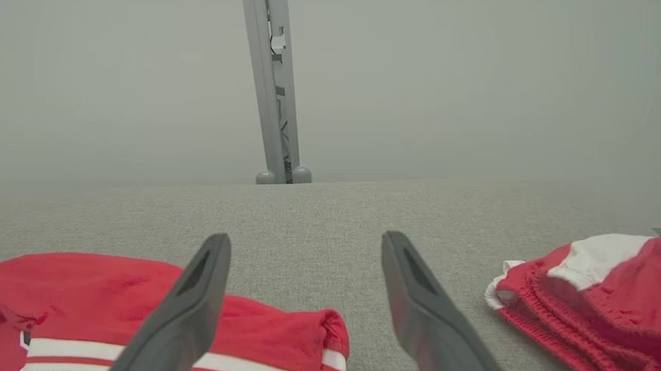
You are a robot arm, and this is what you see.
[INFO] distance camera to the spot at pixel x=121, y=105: 68.7 centimetres
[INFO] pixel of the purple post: No purple post in this image
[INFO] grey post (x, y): x=272, y=44
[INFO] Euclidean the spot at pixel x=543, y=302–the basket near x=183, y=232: Not found
